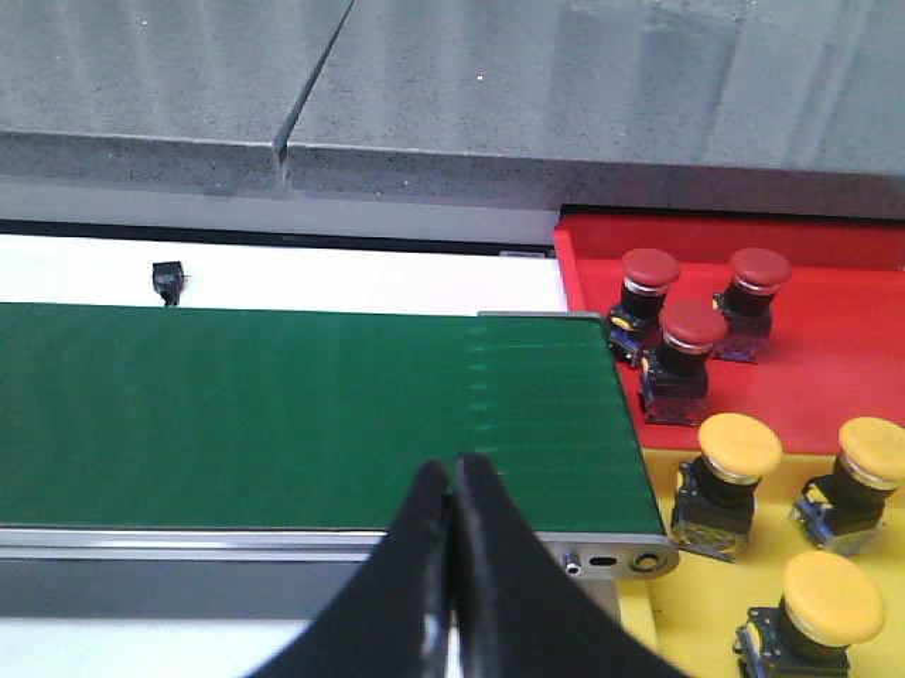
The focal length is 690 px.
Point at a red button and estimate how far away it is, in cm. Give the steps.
Pixel: (648, 267)
Edges: (624, 268), (679, 268)
Apparent size = 679 - 624 = 55 px
Physical size ≈ 3.5 cm
Distance from the camera = focal length × physical size / apparent size = 690 × 3.5 / 55 = 43.9 cm
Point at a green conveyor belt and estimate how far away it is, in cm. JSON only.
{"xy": [149, 417], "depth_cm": 34.1}
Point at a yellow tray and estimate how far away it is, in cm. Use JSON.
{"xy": [686, 613], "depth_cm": 34.6}
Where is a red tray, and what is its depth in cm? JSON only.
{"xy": [830, 367], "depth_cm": 49.2}
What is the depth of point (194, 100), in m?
0.579
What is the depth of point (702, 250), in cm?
58.3
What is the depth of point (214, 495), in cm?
30.7
